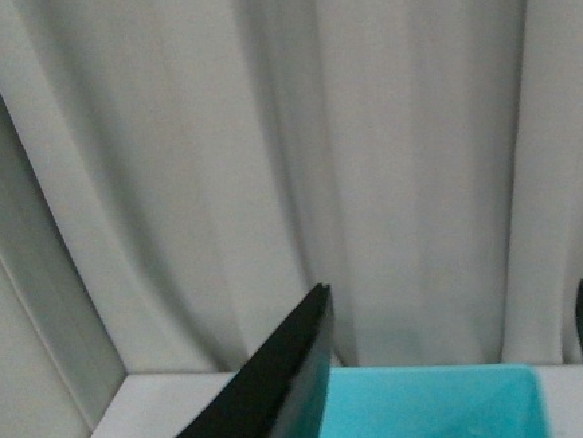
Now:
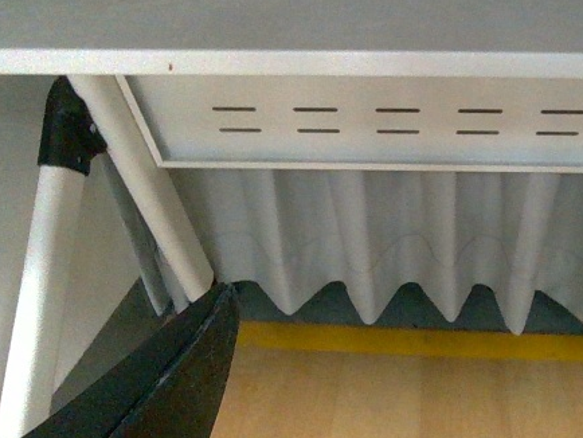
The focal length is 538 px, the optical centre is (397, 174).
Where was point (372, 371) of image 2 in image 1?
out of view
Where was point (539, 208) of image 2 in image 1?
out of view
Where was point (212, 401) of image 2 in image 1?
on the gripper
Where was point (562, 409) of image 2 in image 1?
out of view
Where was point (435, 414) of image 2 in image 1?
out of view
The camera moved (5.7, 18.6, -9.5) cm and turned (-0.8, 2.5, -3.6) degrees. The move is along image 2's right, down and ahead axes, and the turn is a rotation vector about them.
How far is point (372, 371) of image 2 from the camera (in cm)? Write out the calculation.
Same point in image 1: out of view, so can't triangulate
Depth ≈ 76.8 cm
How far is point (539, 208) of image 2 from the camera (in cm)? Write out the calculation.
Same point in image 1: out of view, so can't triangulate
Depth ≈ 70.1 cm
